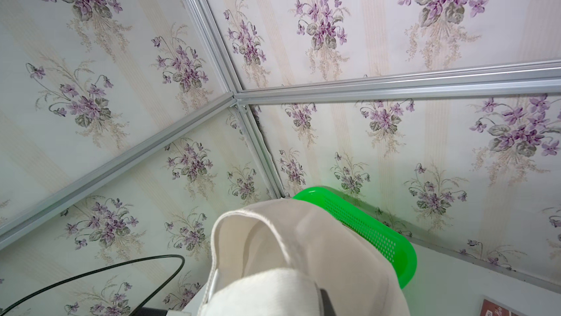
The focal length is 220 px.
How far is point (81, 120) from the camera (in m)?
0.454
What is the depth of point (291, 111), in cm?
63.6
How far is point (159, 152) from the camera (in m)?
0.574
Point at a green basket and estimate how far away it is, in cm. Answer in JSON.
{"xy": [390, 242], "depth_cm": 50.3}
